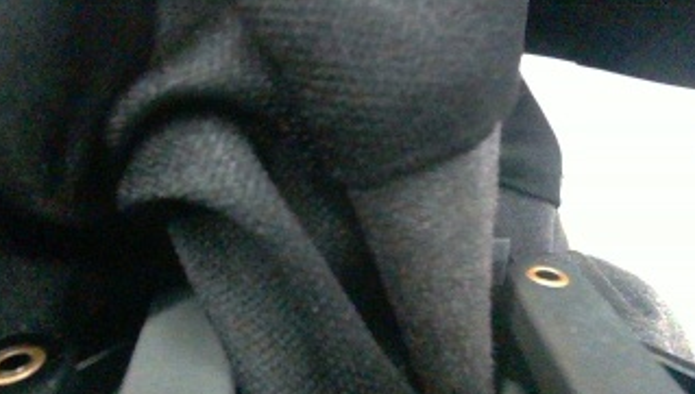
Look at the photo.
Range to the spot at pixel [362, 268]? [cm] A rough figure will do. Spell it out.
seven centimetres
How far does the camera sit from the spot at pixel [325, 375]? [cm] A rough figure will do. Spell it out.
six centimetres
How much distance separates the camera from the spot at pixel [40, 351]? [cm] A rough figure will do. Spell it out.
six centimetres
